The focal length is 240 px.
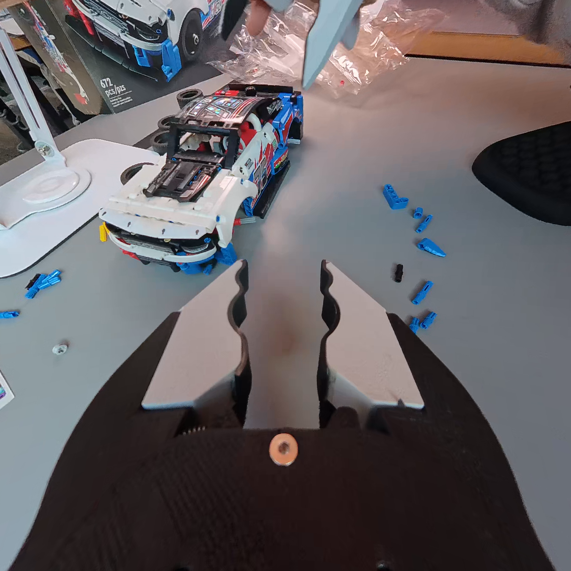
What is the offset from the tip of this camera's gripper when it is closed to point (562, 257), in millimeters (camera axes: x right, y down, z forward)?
(228, -9, 45)

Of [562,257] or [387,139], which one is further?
[387,139]

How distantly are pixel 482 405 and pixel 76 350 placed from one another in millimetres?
281

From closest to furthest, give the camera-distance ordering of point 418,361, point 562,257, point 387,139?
1. point 418,361
2. point 562,257
3. point 387,139

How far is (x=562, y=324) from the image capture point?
16.8 centimetres

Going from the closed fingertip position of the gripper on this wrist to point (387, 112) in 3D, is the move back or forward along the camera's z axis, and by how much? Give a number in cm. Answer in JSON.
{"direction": "forward", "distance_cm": 20.1}

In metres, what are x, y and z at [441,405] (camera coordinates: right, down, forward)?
(0.041, 0.031, 0.062)

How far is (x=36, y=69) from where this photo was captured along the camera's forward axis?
1543 millimetres

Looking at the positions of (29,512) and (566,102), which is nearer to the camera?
(29,512)

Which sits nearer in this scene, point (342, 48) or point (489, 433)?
point (489, 433)

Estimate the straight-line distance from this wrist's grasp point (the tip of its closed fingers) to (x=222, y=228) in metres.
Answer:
0.07

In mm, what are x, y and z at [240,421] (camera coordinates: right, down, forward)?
(-27, 84, 147)

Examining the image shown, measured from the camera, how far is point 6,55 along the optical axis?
0.24 meters

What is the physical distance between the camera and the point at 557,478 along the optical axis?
0.12 m

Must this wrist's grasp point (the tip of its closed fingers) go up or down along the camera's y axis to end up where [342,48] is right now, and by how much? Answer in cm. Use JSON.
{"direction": "up", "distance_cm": 35.5}

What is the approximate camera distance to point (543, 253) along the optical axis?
20.1cm

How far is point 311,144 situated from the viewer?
12.64 inches

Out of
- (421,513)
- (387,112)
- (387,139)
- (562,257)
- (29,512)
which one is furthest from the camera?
(387,112)

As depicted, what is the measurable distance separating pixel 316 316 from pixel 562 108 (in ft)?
1.50

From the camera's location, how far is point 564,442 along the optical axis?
13.3 centimetres

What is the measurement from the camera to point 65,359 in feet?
0.59

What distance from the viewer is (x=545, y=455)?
0.13m

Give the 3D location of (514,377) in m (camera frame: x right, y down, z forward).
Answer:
(0.145, 0.058, 0.152)

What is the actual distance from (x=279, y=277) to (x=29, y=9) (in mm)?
501

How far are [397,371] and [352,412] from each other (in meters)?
0.02

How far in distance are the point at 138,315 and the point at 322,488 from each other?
7.78 inches

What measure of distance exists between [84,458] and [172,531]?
0.090ft
